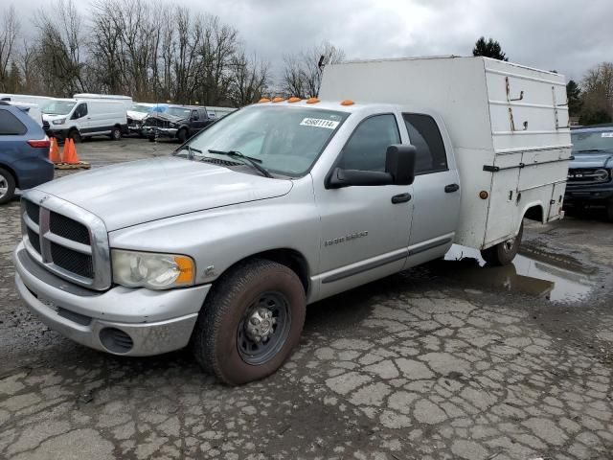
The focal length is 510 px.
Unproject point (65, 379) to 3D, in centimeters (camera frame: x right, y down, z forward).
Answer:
(-153, 94, 326)

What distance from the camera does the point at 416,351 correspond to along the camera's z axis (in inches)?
152

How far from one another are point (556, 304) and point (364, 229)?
8.19ft

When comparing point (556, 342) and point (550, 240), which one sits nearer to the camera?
point (556, 342)

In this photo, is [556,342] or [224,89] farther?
[224,89]

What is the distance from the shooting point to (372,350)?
3.85 meters

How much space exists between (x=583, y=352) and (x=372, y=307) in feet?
5.69

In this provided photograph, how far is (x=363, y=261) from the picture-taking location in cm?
405

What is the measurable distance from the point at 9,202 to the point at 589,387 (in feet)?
28.0

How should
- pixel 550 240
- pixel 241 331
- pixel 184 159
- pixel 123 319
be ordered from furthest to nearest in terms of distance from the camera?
pixel 550 240 > pixel 184 159 > pixel 241 331 > pixel 123 319

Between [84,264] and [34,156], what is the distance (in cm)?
645

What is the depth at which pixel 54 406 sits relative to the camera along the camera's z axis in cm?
296

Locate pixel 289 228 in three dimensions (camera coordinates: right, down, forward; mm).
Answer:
(-108, -9, 3326)

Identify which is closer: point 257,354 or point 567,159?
point 257,354

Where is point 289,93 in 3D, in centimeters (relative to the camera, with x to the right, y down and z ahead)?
(-183, -1492, 5628)

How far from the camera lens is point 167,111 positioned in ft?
87.5

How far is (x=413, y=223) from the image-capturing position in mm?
4434

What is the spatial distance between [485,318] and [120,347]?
3.16 metres

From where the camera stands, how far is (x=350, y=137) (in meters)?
3.91

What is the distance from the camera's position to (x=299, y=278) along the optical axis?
3.57 m

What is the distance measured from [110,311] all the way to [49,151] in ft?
22.7

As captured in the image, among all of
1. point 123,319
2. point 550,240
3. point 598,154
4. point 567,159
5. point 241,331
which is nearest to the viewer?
point 123,319

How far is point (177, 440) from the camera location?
8.92 feet
